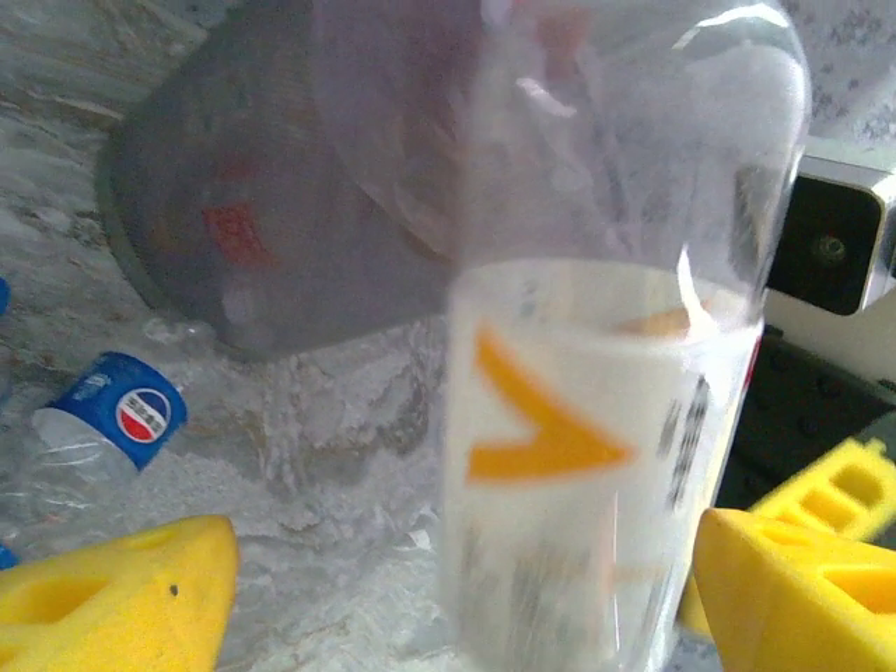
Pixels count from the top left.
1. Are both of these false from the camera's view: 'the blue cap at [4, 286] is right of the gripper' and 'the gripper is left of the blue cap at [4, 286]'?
yes
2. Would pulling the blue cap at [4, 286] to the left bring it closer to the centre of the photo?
no
